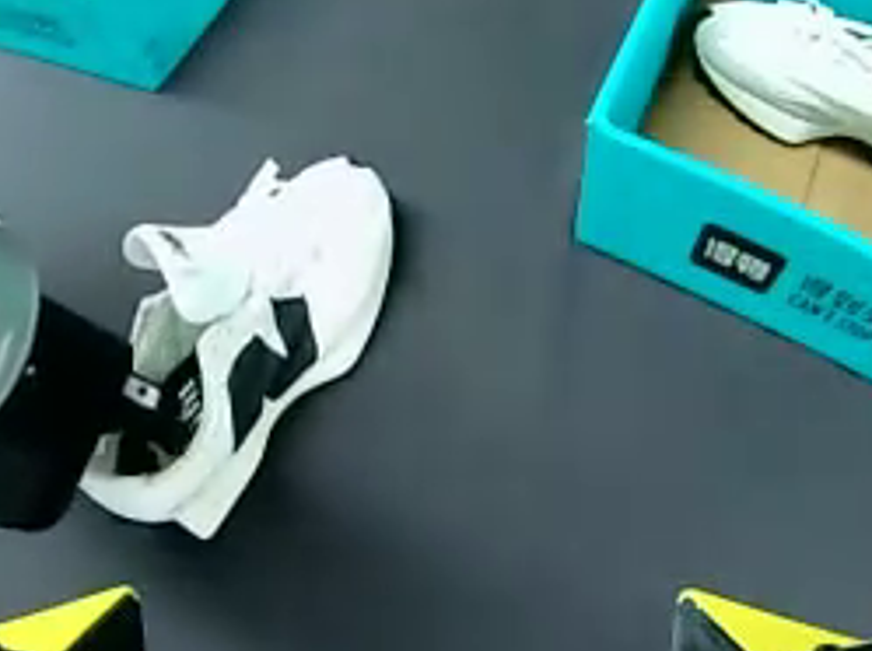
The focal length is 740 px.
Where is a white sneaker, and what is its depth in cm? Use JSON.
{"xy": [260, 316], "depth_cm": 45.2}
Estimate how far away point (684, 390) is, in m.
0.47
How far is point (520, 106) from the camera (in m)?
0.56
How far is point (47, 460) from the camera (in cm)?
31.0
